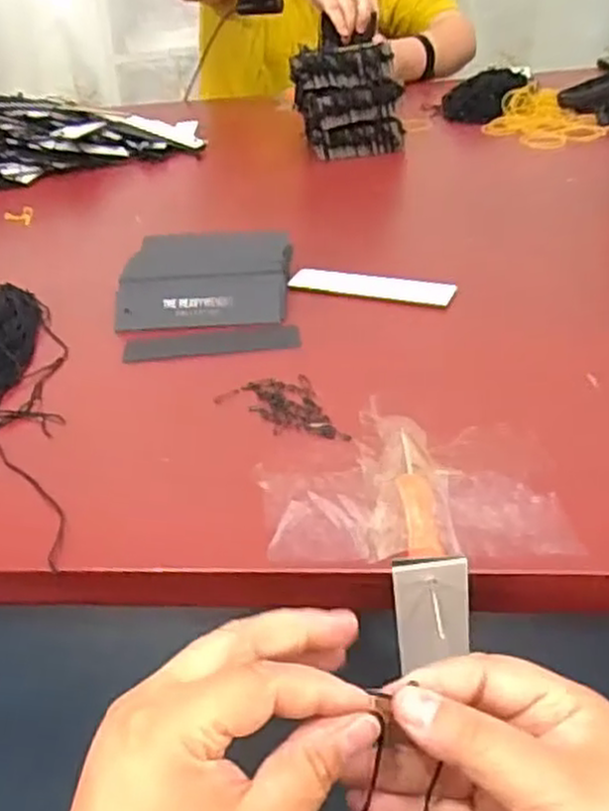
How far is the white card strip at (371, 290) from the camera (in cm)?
58.9
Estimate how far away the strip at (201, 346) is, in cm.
54.8
